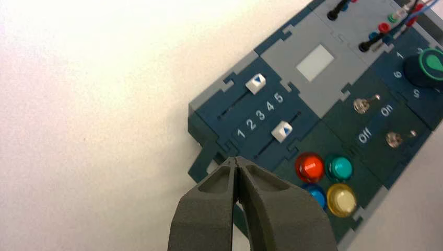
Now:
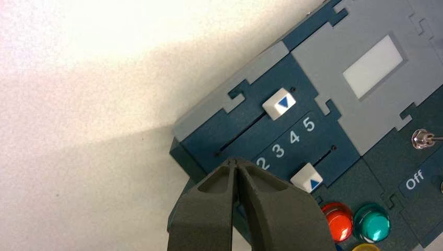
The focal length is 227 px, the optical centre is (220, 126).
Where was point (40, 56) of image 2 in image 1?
[82, 44]
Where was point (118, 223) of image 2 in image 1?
[128, 162]
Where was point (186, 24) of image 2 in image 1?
[179, 23]
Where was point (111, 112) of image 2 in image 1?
[127, 78]
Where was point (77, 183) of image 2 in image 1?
[98, 130]
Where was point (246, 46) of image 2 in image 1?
[221, 34]
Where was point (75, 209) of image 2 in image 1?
[95, 151]
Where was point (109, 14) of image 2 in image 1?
[129, 18]
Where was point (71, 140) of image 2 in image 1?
[97, 99]
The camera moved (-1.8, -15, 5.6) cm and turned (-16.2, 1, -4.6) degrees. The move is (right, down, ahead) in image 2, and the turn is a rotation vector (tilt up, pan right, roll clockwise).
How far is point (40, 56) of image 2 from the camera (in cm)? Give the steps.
Same point in image 1: (82, 44)
Lens distortion: small
Without the rotation = (82, 44) rotated by (16.2, -1, 4.6) degrees = (63, -55)
Shift in y = -55 - 56 = -111 px
Pixels from centre = -55 - 126 = -181 px
Depth = (focal length · move down - pixels from centre · move ahead) / shift = (227 · (-15) - (-181) · 5.6) / (-111) = (-3405 - (-1013.6)) / (-111) = -2391.4 / (-111) = 21.5 cm
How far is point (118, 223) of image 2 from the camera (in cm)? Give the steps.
Same point in image 1: (128, 162)
Lens distortion: small
Without the rotation = (128, 162) rotated by (16.2, -1, 4.6) degrees = (123, 90)
Shift in y = 90 - 223 = -133 px
Pixels from centre = 90 - 126 = -36 px
Depth = (focal length · move down - pixels from centre · move ahead) / shift = (227 · (-15) - (-36) · 5.6) / (-133) = (-3405 - (-201.6)) / (-133) = -3203.4 / (-133) = 24.1 cm
